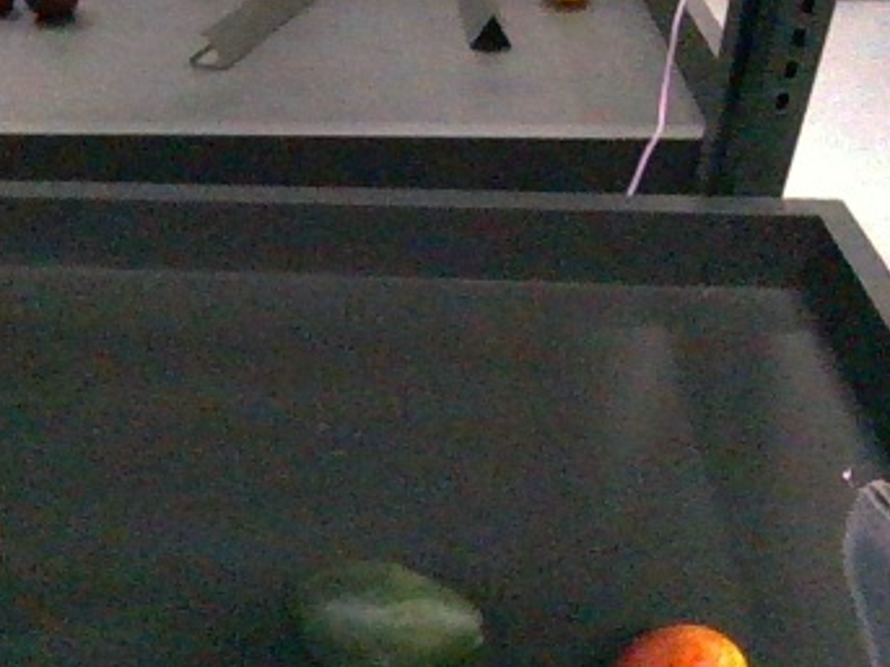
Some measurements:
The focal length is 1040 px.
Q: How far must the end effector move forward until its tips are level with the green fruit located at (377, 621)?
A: ~286 mm.
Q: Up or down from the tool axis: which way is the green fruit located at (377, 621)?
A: Down.
